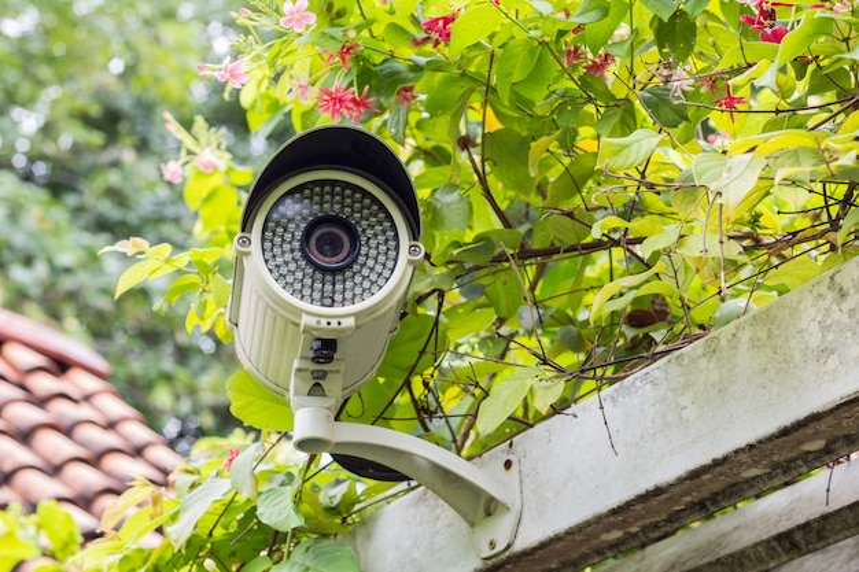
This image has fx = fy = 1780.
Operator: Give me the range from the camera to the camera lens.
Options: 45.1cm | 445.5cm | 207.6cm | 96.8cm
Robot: 96.8cm
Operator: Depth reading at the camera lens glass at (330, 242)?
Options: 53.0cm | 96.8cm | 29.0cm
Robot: 96.8cm
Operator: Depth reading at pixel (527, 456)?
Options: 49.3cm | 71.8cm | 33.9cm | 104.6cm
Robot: 104.6cm
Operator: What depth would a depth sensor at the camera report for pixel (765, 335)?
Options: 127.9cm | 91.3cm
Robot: 91.3cm
